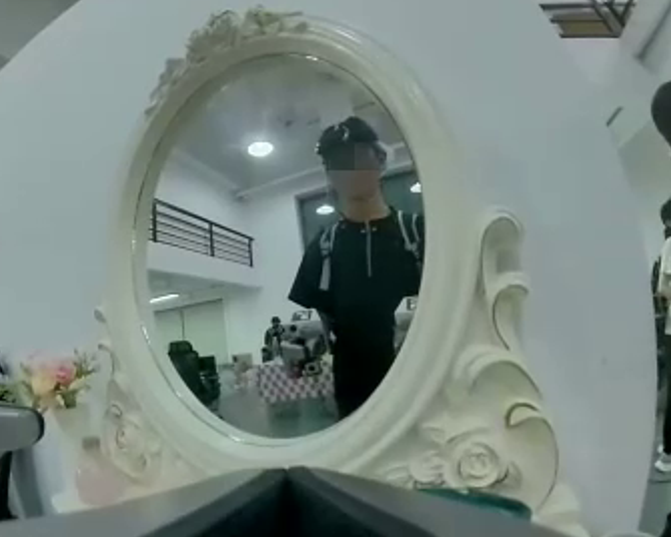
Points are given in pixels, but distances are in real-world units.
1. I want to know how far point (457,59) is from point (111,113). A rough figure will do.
Around 64cm.
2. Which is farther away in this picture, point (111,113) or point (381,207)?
Point (111,113).
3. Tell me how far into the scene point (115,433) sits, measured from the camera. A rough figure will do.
Around 38cm.
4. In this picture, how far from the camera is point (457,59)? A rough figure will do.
Around 35cm.
